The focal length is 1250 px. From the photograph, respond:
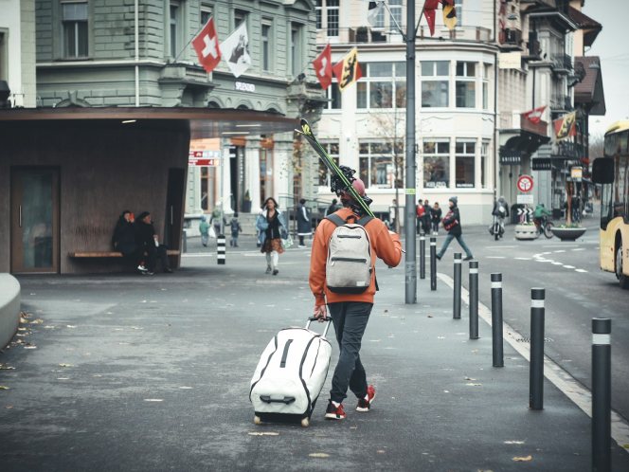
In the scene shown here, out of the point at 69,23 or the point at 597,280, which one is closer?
the point at 597,280

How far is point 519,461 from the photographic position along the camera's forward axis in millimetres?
7373

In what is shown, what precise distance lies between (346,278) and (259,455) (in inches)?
61.1

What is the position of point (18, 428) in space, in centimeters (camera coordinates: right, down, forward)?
(-199, 129, 839)

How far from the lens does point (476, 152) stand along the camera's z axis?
2620 inches

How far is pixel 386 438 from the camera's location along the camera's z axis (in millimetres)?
8124

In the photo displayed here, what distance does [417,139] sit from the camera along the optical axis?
66.4 meters

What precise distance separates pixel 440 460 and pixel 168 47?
40.3m

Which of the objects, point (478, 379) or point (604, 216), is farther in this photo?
point (604, 216)

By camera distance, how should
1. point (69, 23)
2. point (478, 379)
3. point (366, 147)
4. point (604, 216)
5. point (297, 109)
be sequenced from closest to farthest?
point (478, 379) → point (604, 216) → point (69, 23) → point (297, 109) → point (366, 147)

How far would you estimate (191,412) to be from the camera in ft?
29.8

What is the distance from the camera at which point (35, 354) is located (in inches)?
490

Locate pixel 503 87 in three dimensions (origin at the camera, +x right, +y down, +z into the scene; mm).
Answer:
(10734, -8420, 70984)

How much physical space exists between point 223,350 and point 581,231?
1470 inches

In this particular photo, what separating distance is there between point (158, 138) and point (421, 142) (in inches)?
1584

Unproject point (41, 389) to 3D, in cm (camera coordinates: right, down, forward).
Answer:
(-223, 125, 1021)

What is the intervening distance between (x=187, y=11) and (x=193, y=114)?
2486cm

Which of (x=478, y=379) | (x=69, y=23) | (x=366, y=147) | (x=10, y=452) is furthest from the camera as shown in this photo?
(x=366, y=147)

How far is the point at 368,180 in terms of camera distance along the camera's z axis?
66933 mm

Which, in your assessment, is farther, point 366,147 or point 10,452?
point 366,147

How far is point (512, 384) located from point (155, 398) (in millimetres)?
3036

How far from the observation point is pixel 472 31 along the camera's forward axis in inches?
2659

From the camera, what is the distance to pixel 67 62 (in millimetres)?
46358
